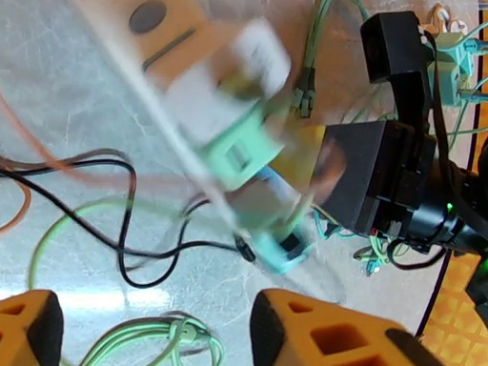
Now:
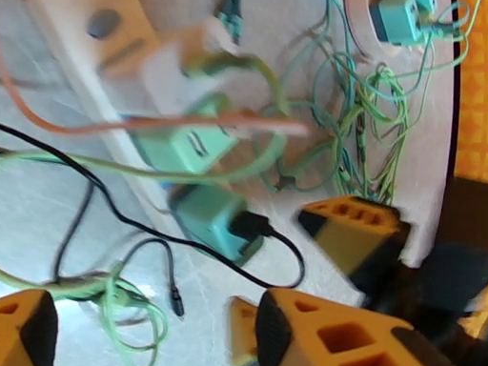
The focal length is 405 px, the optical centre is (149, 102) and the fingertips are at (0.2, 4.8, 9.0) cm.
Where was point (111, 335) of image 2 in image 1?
[177, 364]
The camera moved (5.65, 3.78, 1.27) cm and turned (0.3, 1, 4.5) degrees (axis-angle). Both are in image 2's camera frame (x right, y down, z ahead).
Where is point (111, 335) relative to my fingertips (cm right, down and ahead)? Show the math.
Same point in image 1: (177, 364)
Lens distortion: too large to triangulate
Depth by eye ≈ 23.6 cm
Right of the camera ≈ -2.5 cm
Down from the camera ≈ 15.6 cm
Offset = (right, down, depth) − fingertips = (-2.5, 15.6, 23.6) − (0.2, 4.8, 9.0) = (-2.7, 10.8, 14.6) cm
Between the fingers? no
